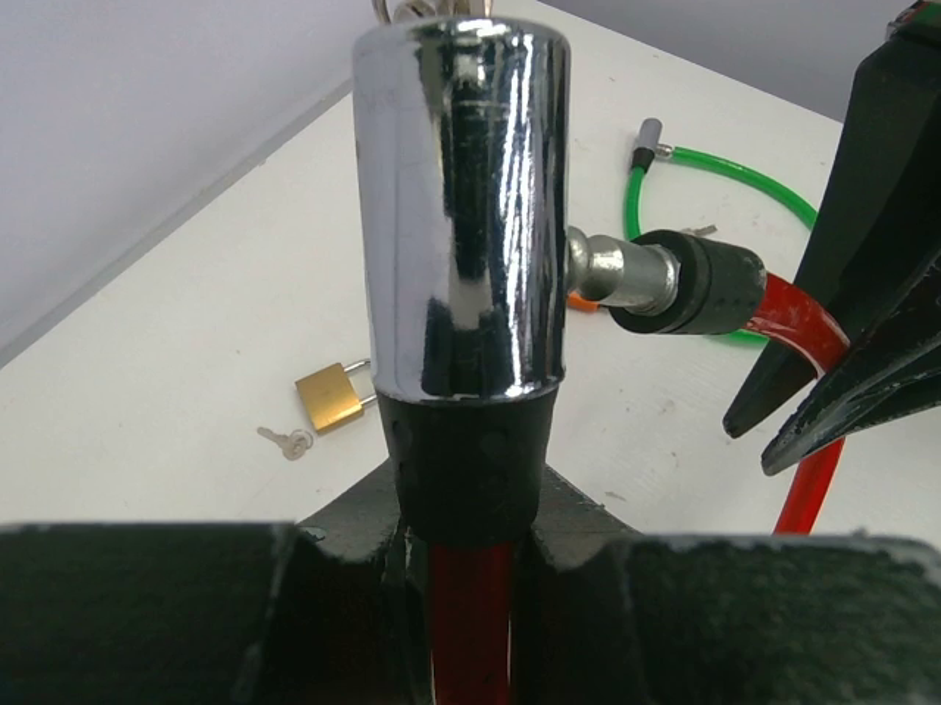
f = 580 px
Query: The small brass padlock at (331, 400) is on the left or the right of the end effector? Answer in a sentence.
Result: To center on the small brass padlock at (331, 400), the arm must translate left.
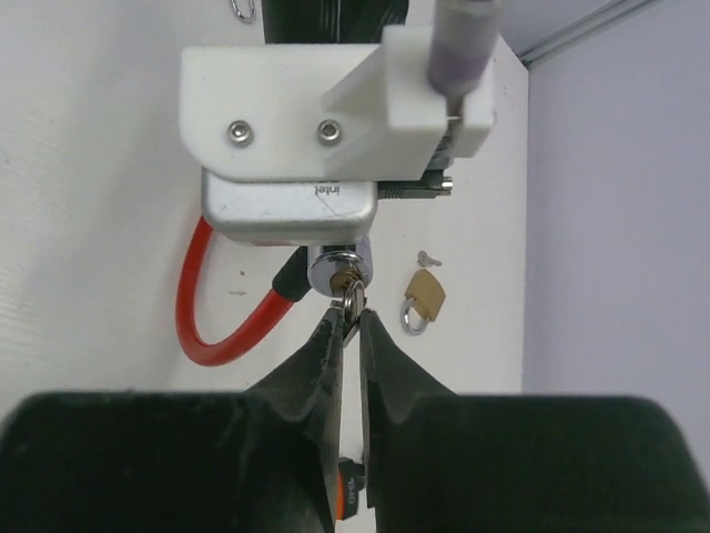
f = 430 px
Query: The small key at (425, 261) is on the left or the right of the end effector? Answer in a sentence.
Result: To center on the small key at (425, 261), the arm must translate right.
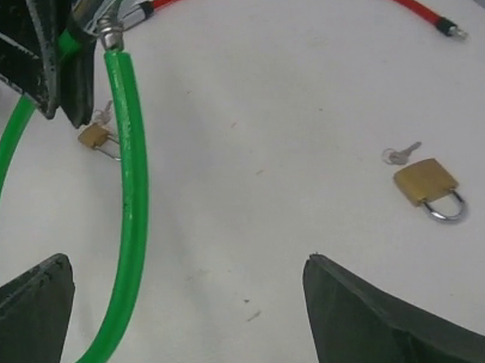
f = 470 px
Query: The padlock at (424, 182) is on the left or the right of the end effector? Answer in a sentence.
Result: To center on the padlock at (424, 182), the arm must translate right.
